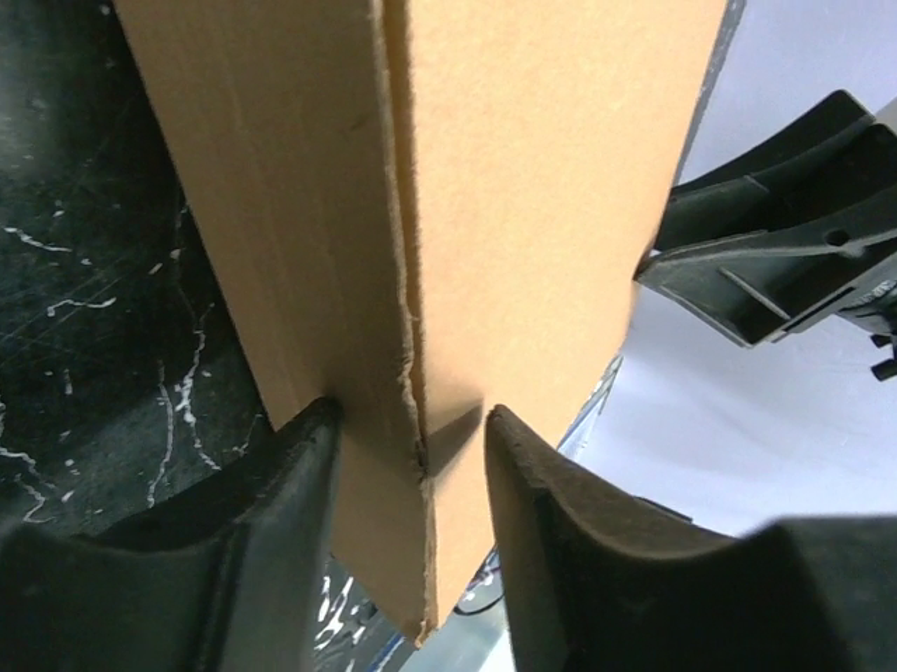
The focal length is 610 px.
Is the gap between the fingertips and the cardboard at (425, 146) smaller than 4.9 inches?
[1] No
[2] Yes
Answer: 2
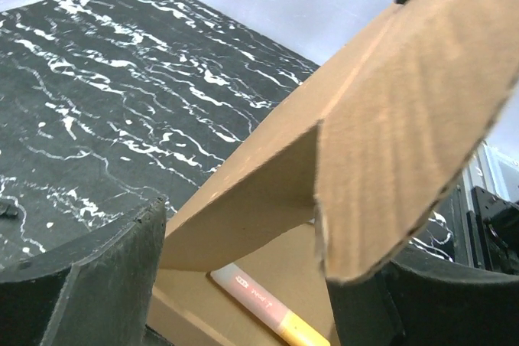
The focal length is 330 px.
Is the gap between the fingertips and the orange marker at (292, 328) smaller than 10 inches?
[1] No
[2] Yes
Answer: 2
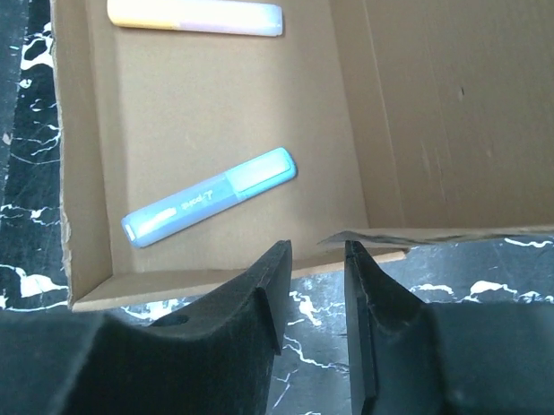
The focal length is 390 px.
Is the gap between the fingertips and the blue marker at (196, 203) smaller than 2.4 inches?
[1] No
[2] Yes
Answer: 1
